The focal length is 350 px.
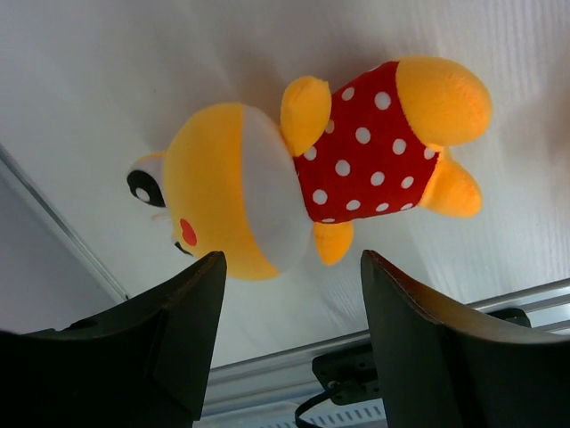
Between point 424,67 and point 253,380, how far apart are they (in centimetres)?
34.1

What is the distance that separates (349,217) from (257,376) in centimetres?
25.0

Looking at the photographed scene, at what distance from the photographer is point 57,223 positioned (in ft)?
0.973

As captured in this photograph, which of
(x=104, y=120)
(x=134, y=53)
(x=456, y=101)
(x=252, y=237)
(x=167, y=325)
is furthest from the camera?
(x=104, y=120)

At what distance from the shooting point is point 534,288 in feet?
0.930

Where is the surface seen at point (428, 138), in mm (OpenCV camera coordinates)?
(69, -38, 172)

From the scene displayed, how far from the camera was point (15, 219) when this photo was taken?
0.295 m

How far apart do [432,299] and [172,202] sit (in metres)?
0.140

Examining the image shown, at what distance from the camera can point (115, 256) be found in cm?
30.8

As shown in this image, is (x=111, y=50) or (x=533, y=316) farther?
(x=533, y=316)

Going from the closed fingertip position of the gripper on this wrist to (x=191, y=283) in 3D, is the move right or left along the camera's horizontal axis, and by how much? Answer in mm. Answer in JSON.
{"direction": "left", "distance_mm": 30}

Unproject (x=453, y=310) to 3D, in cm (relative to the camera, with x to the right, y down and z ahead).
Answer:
(3.9, 2.3, 8.3)

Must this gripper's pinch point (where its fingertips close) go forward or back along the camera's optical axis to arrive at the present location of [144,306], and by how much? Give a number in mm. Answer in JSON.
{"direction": "back", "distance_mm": 62}

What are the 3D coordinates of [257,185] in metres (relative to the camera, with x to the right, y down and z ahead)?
(-0.015, -0.014, 0.169)

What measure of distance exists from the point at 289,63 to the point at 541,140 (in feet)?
0.564

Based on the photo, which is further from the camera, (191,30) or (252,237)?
(191,30)

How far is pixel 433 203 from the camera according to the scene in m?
0.203

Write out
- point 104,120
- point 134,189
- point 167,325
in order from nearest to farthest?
1. point 167,325
2. point 134,189
3. point 104,120

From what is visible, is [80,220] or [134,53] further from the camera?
[80,220]

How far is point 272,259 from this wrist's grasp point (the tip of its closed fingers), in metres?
0.046

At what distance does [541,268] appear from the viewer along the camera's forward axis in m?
0.273

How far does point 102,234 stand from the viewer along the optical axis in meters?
0.296

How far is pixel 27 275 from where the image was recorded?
31.4 cm

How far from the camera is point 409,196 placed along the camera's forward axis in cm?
19.6

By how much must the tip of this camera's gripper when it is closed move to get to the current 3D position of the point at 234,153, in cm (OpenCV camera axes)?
(-2.7, -4.8, 1.6)

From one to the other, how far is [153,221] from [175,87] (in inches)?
4.38

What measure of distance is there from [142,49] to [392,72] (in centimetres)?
15.7
